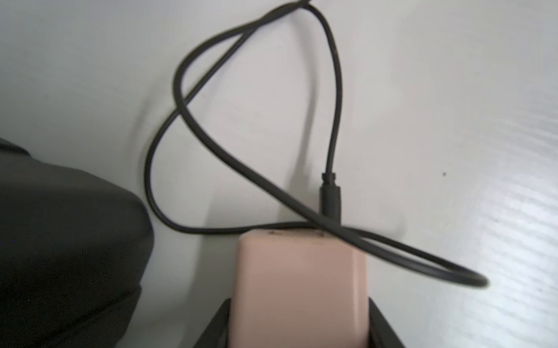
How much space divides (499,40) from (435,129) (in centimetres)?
4.3

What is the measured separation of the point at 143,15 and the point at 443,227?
0.469ft

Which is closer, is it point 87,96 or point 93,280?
point 93,280

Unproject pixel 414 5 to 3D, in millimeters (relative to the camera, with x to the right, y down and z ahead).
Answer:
(55, -64, 100)

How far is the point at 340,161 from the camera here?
98 mm

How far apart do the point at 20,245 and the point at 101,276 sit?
0.026 metres

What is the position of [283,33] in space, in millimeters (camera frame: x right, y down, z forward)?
(2, -53, 105)

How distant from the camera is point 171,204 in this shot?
103mm

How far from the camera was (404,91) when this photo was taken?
0.098 meters

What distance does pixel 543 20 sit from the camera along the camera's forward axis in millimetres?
93

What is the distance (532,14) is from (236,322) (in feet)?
0.483

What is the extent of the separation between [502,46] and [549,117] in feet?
0.100

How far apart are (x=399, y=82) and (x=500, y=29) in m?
0.045

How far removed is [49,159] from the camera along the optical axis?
4.42 inches

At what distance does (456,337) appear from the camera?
0.087 m

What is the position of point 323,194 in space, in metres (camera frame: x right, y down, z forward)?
(0.015, 0.006, 0.087)

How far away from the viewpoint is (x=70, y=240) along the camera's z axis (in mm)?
67

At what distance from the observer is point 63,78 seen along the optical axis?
0.116 meters

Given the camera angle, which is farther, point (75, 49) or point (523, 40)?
point (75, 49)

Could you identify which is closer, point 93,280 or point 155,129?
point 93,280

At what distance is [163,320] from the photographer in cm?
9.8
